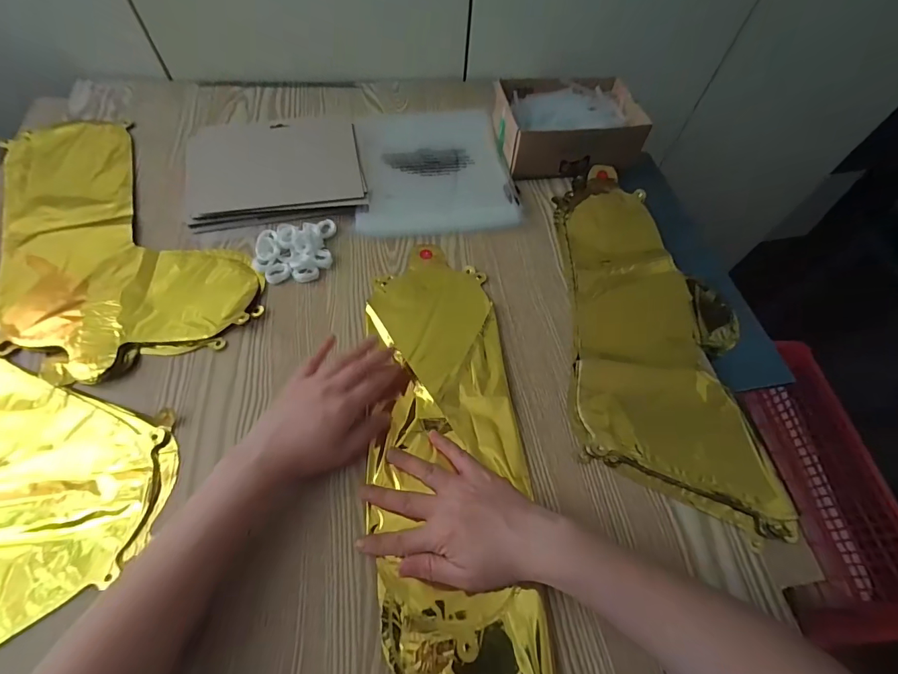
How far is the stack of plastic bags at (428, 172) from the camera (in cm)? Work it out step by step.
Edge pixels: (355, 213), (522, 212)
Actual span ≈ 22.8 cm
Span in pixels = √((522 - 355)² + (213 - 212)²) = 167 px
Focal length ≈ 410 px
Distance from the camera = focal length × actual span / span in pixels = 410 × 22.8 / 167 = 56.0 cm
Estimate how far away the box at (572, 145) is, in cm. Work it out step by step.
Edge pixels: (493, 127), (652, 124)
Actual span ≈ 22.1 cm
Span in pixels = √((652 - 493)² + (127 - 124)²) = 159 px
Distance from the camera = focal length × actual span / span in pixels = 410 × 22.1 / 159 = 57.0 cm
